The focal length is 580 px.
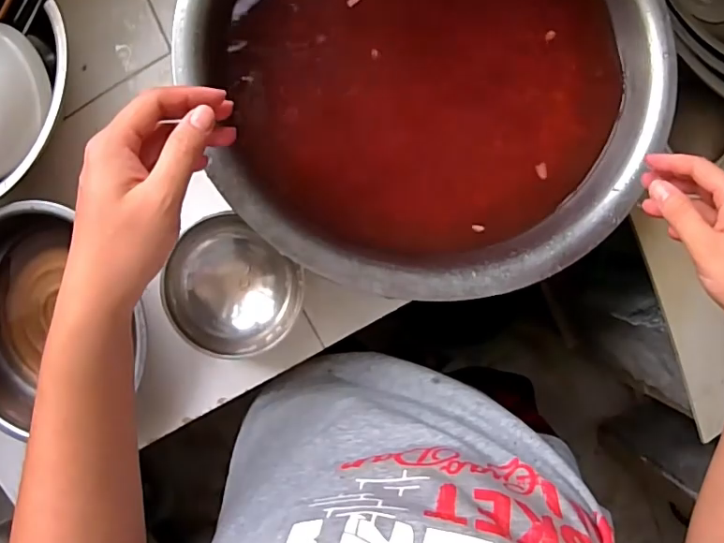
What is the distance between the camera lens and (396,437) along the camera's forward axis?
43.6 centimetres

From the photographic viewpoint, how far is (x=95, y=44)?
505mm

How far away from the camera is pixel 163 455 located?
1482mm

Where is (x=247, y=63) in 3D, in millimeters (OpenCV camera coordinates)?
(-99, -174, 456)

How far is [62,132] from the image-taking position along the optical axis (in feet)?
1.62

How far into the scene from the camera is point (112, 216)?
27.9 cm

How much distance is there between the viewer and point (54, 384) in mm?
283

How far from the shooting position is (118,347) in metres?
0.29

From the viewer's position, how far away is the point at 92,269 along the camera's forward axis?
0.28 m

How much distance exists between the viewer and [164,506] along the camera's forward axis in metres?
1.21
